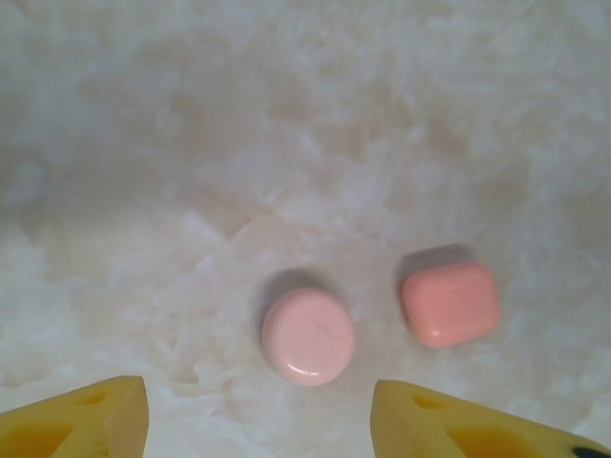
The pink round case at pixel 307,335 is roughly 49 millimeters across.
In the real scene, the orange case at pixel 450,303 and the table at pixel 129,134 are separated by 200 millimeters, point to point.
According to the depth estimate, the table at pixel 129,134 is 236 millimeters from the camera.
